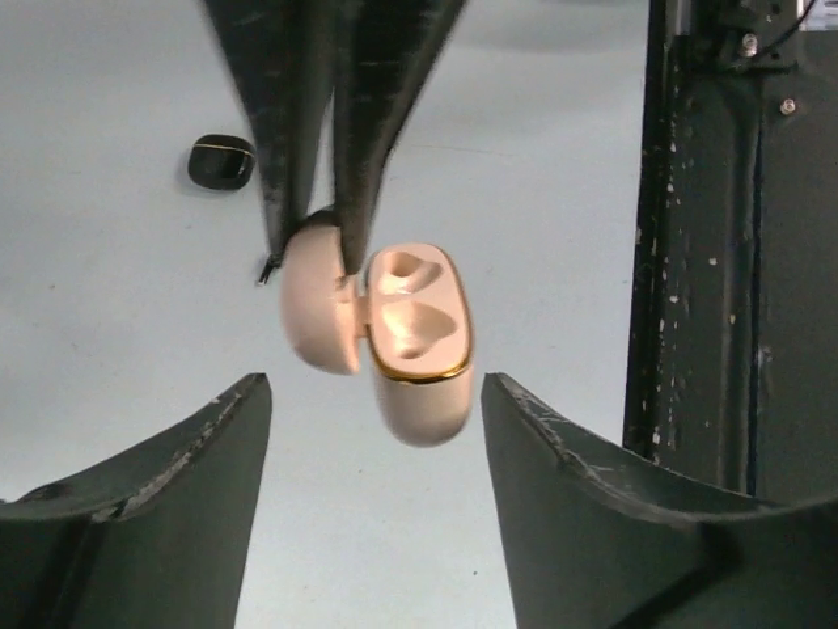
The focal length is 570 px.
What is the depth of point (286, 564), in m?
0.385
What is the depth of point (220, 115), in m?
0.485
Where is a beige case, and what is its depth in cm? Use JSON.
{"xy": [409, 313], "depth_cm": 12.9}
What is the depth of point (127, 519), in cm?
6.7
